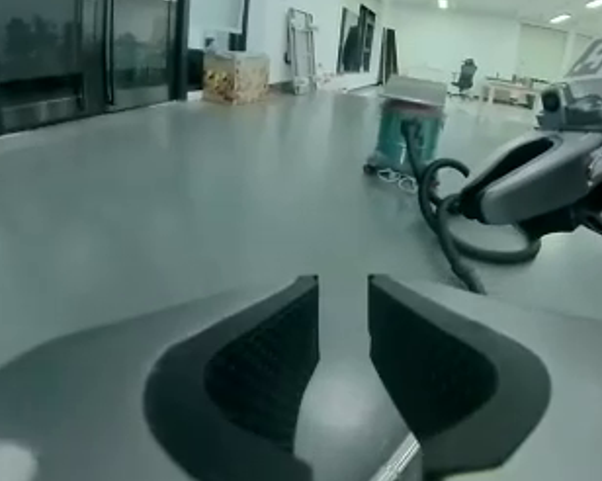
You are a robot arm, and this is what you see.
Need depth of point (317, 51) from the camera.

Approximately 12.4 feet.

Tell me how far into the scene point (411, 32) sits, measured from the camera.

Approximately 19.7 feet.

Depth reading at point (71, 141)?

Approximately 4.8 feet.

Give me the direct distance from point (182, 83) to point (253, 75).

Approximately 2.3 feet.

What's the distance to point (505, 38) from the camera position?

Approximately 16.5 feet.

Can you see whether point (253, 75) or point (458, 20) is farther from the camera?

Point (458, 20).

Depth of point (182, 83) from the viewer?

Approximately 7.9 feet.

